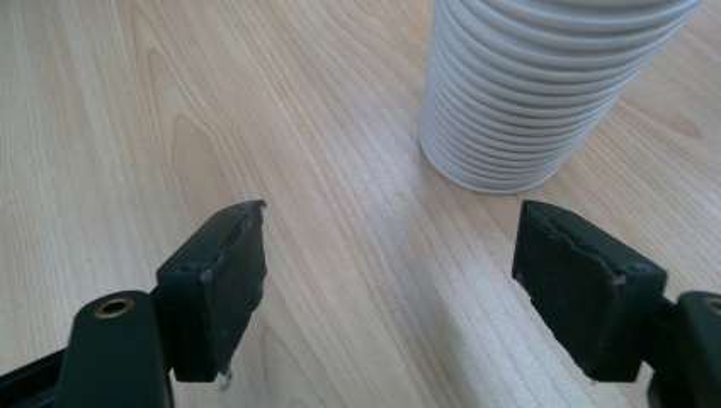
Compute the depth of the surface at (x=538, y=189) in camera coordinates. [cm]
Close to 17.2 centimeters.
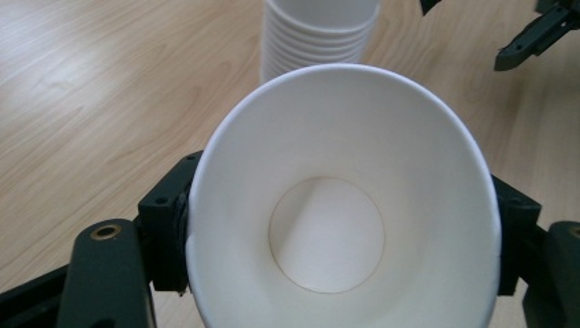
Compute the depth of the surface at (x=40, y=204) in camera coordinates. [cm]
Close to 19.8 centimeters.
